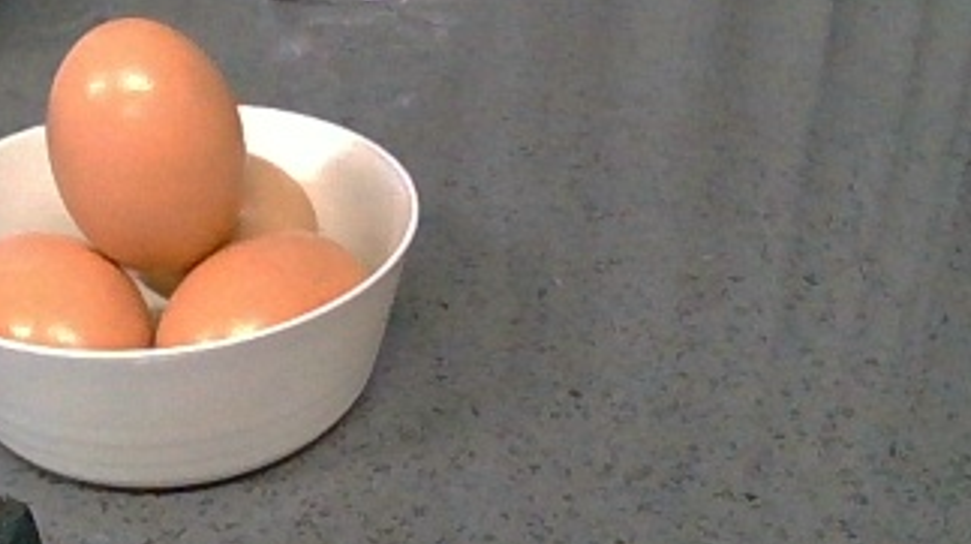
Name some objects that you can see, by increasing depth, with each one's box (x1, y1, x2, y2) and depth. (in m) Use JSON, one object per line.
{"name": "brown egg", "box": [45, 18, 247, 277], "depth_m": 0.252}
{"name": "brown egg", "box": [156, 231, 367, 349], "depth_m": 0.258}

